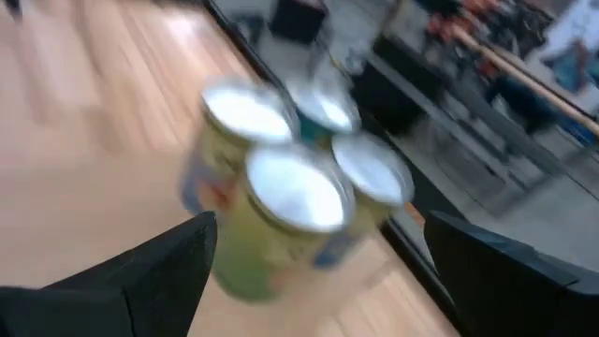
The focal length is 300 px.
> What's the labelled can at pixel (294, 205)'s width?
approx. 2.4 in
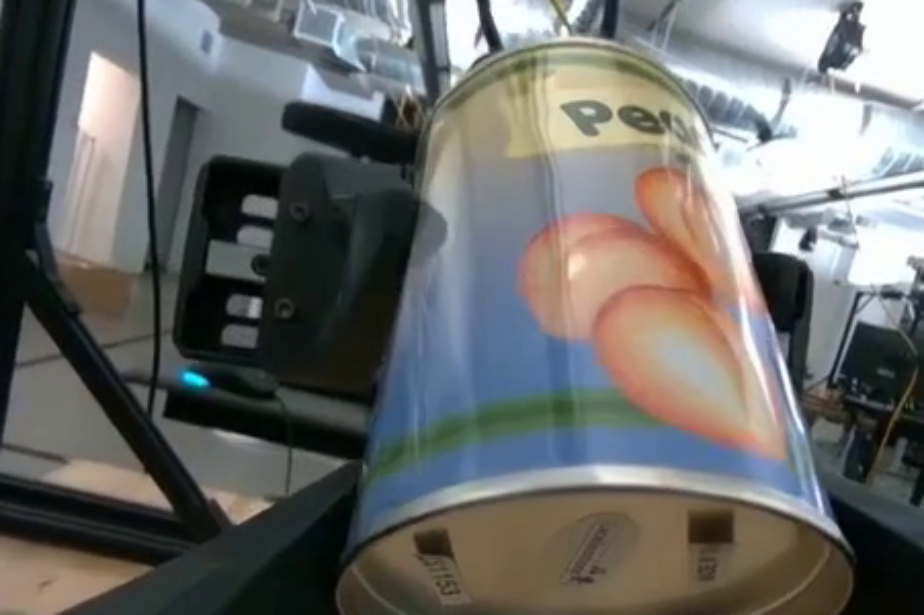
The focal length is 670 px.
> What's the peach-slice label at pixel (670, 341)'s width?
approx. 1.0 in
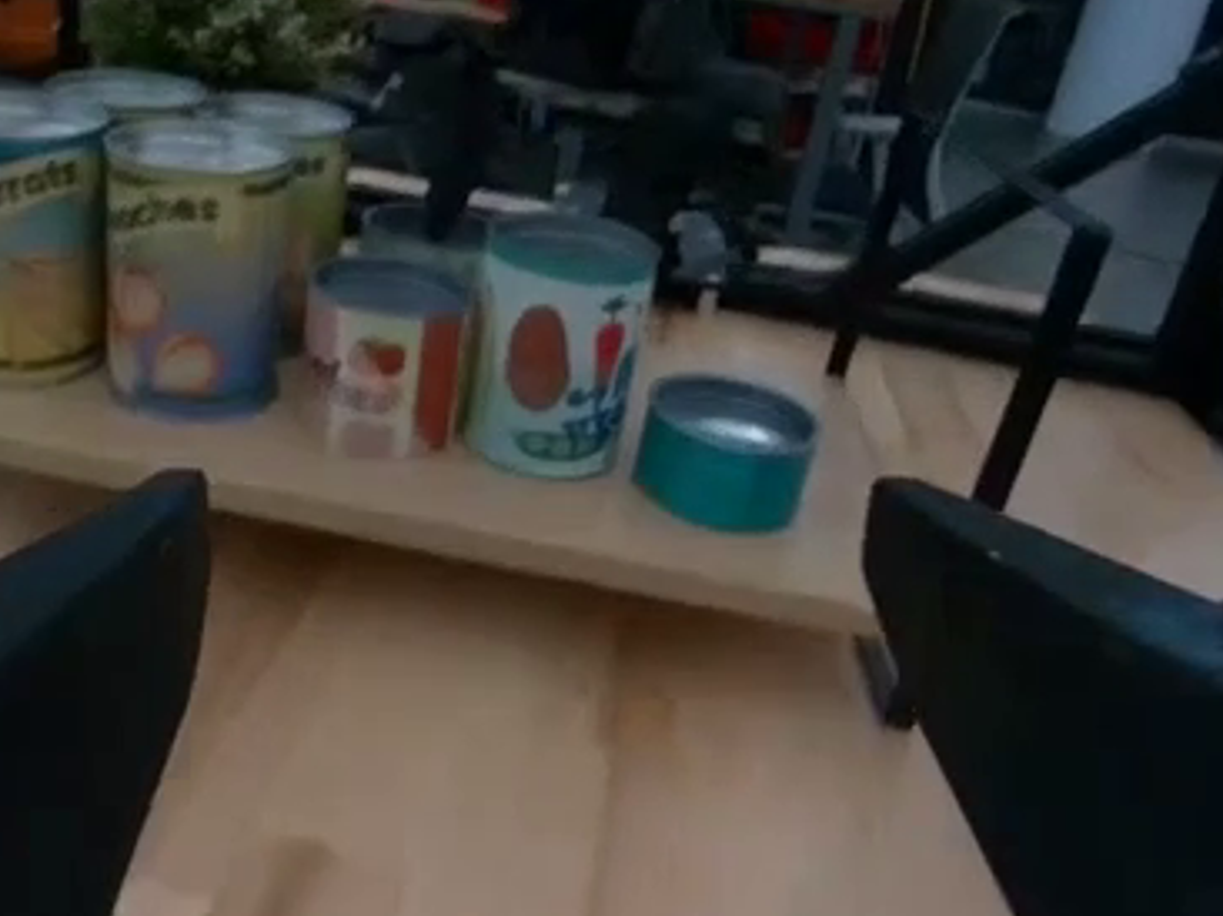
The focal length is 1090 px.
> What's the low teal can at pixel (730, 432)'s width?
approx. 2.3 in
